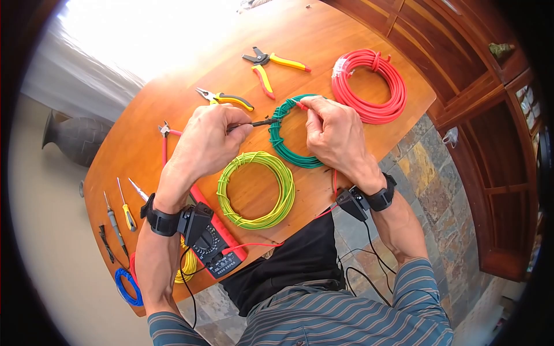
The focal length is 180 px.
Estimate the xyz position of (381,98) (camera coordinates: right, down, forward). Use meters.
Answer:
(0.222, -0.160, 0.316)

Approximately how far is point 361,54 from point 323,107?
0.21m

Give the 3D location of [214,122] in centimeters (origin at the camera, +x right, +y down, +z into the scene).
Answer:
(-7.6, -5.8, 19.2)

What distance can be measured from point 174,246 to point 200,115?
19.1 centimetres

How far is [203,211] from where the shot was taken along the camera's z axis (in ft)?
0.72

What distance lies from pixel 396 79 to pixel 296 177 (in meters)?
0.30

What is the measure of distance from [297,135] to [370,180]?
6.30 inches

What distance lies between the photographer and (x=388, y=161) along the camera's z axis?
3.271 feet

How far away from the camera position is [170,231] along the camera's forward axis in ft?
0.63

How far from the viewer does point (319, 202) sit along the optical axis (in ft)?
1.00

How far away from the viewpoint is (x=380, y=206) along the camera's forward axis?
0.785 feet

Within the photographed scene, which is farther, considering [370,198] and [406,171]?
[406,171]

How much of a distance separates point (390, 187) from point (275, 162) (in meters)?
0.20

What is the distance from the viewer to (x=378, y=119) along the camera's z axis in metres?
0.30

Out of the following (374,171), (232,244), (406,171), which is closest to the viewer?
(374,171)

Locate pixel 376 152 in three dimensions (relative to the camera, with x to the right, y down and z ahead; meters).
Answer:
(0.188, -0.037, 0.307)

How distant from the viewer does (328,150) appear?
23.4cm

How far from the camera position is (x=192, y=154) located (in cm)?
18.4

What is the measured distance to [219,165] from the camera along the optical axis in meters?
0.21

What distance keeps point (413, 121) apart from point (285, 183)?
32.2cm

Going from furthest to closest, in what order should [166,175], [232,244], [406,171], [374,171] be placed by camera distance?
[406,171] → [232,244] → [374,171] → [166,175]

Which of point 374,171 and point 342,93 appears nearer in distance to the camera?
point 374,171

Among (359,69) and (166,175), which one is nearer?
(166,175)
